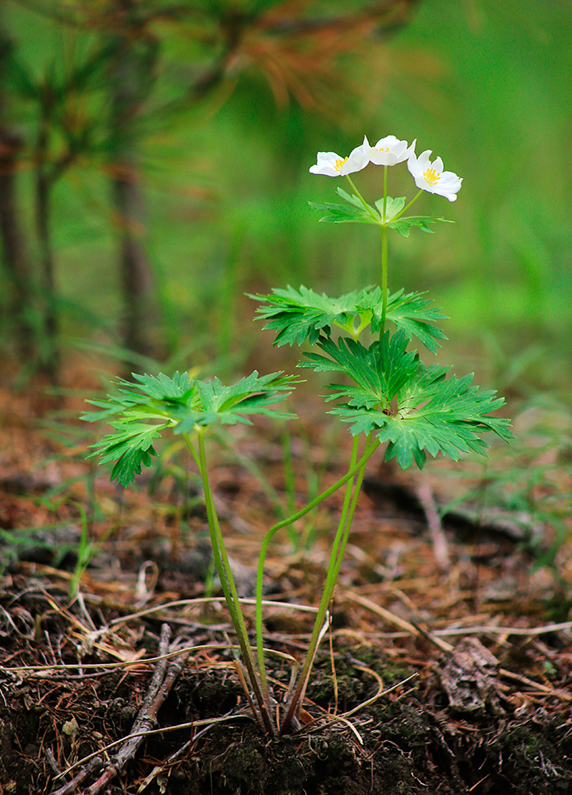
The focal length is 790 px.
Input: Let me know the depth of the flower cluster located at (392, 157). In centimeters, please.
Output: 31.4 centimeters
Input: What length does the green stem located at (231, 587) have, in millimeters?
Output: 133 millimeters
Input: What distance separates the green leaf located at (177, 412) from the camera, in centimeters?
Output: 31.6 centimeters
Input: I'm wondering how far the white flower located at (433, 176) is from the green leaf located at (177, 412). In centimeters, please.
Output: 14.2 centimeters
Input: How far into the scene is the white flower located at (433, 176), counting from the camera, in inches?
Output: 12.8 inches
